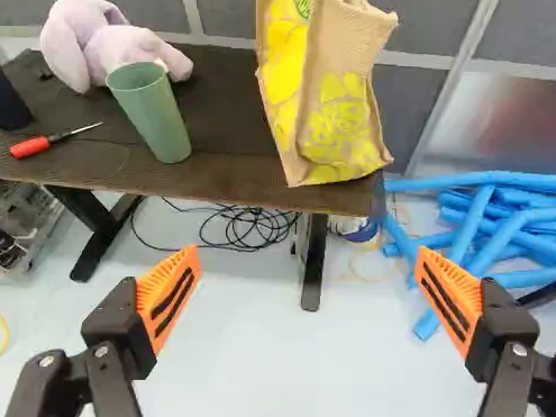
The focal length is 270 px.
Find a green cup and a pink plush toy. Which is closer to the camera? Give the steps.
Green cup: pixel (161, 133), depth: about 47.4 cm
Pink plush toy: pixel (89, 39), depth: about 58.6 cm
Compare the depths: 47.4 < 58.6
Closer to the camera: green cup
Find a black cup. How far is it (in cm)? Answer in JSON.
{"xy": [3, 105], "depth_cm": 54.6}
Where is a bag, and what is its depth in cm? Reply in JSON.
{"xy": [321, 34], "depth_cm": 31.2}
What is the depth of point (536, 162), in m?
1.16
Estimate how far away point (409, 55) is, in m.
0.86
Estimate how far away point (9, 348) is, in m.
0.85
